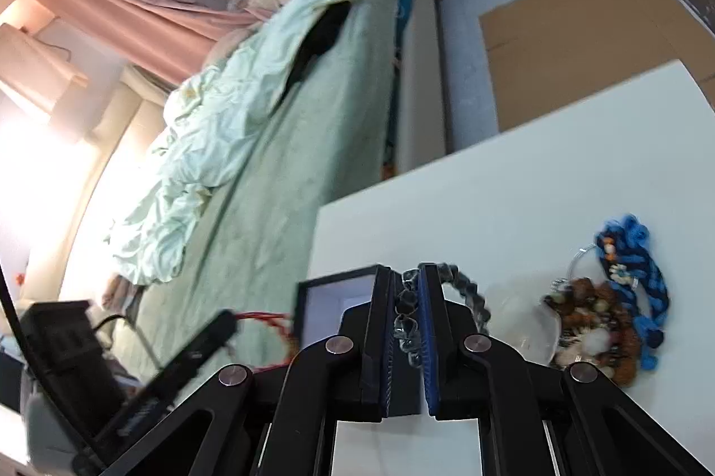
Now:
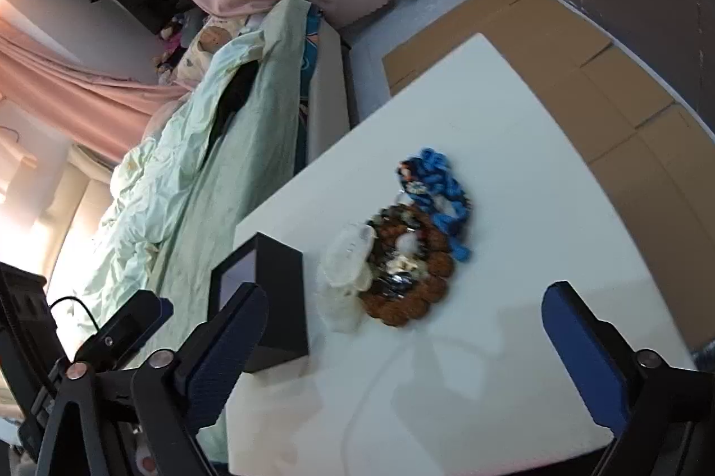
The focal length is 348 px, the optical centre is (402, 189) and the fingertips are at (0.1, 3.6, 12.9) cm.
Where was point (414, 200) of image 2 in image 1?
[615, 290]
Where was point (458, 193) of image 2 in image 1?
[661, 289]
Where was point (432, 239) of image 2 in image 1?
[626, 345]
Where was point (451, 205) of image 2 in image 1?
[649, 301]
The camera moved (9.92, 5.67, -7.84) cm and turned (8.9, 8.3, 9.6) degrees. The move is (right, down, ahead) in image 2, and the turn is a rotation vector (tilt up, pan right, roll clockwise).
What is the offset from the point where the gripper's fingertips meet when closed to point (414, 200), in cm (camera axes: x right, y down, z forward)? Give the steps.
Match in image 1: (615, 290)
Lens distortion: too large to triangulate
Depth ≈ 25.0 cm
Right of the camera = (x - centre x) * depth / focal length = (414 - 402) * 25.0 / 348 = 0.9 cm
Down from the camera = (y - centre y) * depth / focal length = (200 - 189) * 25.0 / 348 = 0.8 cm
From the fingertips = (right, down, depth) - fingertips = (0.9, 0.8, 25.0) - (0.1, 3.6, 12.9) = (0.8, -2.8, 12.1) cm
If I closed now, would that point be between the fingertips? no
